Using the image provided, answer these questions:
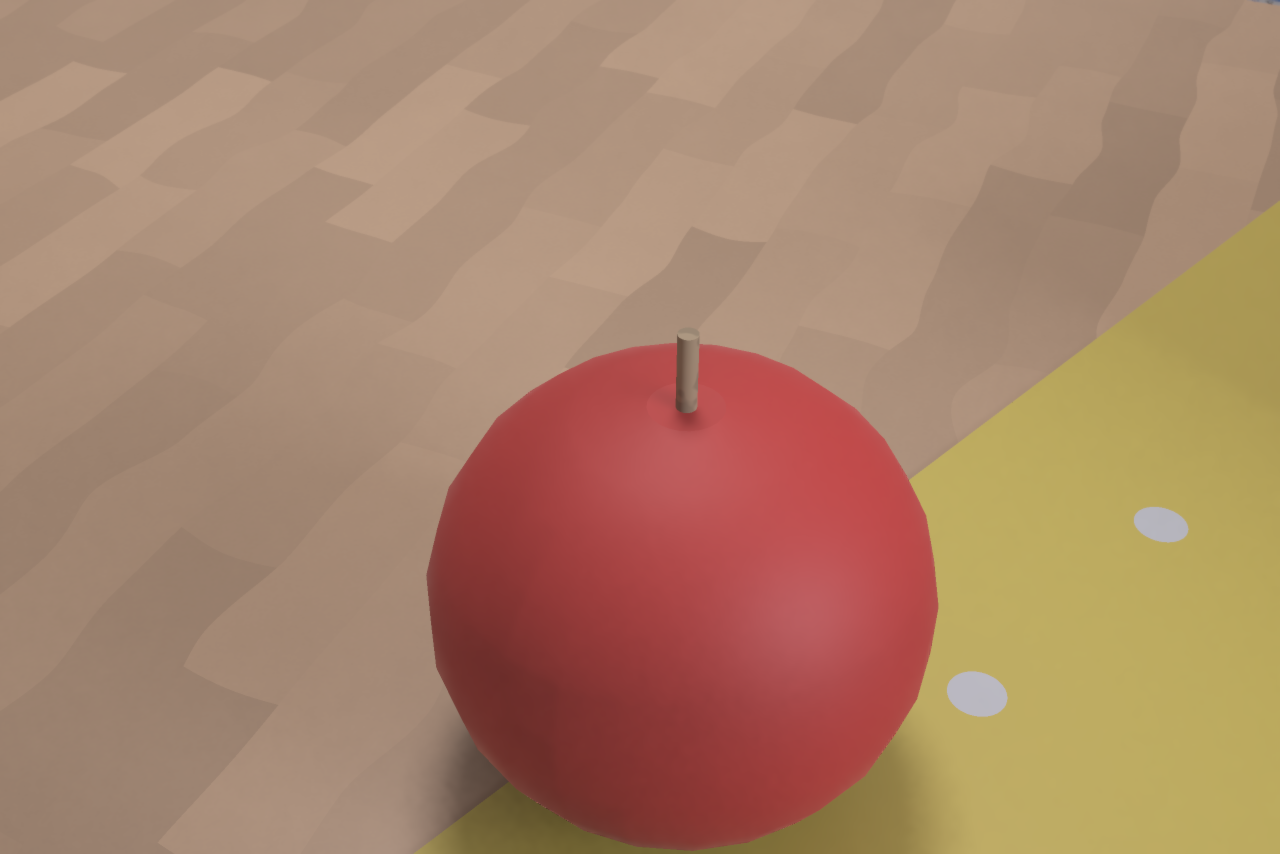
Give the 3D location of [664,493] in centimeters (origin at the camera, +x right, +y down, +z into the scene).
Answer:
(0.3, 0.7, 16.5)

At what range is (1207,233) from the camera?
12.55 inches

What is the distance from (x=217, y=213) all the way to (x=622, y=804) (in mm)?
197

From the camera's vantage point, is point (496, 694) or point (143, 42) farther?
point (143, 42)

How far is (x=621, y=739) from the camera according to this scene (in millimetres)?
165

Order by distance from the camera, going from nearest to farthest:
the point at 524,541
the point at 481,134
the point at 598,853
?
1. the point at 524,541
2. the point at 598,853
3. the point at 481,134

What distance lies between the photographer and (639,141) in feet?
1.147

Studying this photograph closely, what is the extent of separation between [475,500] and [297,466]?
90 mm

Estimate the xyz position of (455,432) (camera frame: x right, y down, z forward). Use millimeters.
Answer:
(-32, 1, 265)

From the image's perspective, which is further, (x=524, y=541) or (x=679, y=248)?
(x=679, y=248)

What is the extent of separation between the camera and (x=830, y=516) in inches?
6.62

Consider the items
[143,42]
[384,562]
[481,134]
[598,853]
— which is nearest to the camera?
[598,853]

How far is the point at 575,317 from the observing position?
0.963 ft

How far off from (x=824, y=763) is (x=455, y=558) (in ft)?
0.158

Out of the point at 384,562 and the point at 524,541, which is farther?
the point at 384,562

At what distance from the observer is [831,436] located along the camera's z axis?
0.579 ft

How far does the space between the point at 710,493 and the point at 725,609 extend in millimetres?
13

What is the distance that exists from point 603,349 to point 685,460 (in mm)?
119

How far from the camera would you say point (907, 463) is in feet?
0.851

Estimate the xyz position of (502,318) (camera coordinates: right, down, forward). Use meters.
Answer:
(-0.027, -0.021, 0.293)

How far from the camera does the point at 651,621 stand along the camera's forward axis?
0.530 ft

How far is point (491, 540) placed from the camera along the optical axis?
17.2 cm

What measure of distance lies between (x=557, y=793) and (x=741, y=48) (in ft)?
0.849
